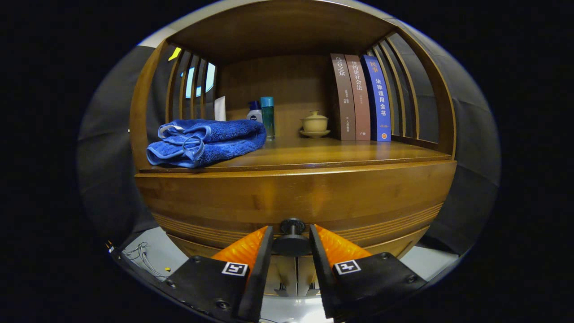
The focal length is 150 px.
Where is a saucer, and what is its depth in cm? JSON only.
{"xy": [315, 134], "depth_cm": 38.3}
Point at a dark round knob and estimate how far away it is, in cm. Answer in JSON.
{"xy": [292, 245], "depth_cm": 11.0}
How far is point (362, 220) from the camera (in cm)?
13.1
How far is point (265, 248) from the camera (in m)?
0.091
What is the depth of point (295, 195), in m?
0.126
